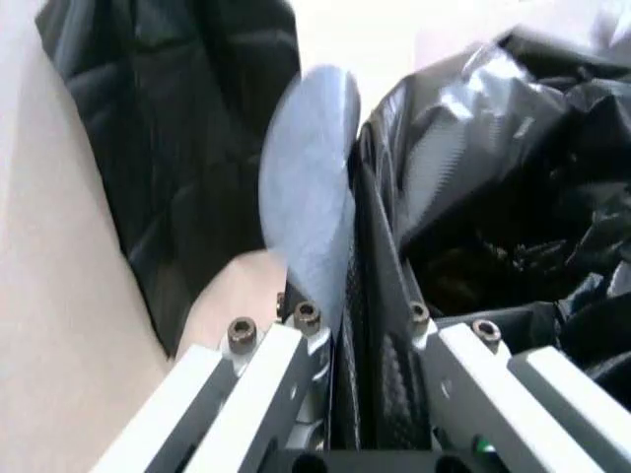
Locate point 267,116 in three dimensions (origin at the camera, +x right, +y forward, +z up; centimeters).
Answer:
(-6.1, 41.8, 12.2)

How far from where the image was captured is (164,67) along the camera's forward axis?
0.342m

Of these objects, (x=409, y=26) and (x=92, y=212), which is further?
(x=409, y=26)

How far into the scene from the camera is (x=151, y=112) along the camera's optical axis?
33.1cm

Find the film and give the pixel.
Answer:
[493,217]

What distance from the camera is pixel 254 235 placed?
493mm

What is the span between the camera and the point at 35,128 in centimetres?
29.2

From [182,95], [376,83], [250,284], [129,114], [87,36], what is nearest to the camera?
[87,36]

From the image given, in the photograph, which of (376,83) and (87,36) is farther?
(376,83)

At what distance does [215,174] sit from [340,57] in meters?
0.305

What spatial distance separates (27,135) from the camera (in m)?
0.288

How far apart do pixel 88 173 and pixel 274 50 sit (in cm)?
23.1

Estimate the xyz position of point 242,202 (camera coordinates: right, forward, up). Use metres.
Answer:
(-0.103, 0.458, 0.041)

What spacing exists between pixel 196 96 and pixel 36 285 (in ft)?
0.724

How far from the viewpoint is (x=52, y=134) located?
0.301m

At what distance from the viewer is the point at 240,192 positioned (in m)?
0.451

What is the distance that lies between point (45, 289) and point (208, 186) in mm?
186

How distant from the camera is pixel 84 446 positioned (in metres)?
0.368
